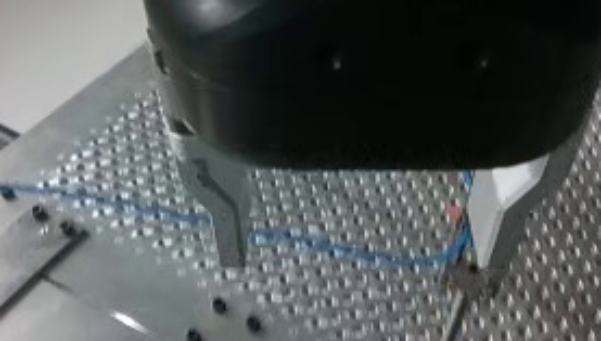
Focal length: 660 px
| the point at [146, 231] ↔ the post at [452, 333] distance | 25.4cm |
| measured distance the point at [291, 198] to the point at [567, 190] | 23.4cm |
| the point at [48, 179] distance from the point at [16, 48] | 139.1cm |
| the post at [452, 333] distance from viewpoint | 40.5cm |
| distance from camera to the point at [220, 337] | 45.8cm |
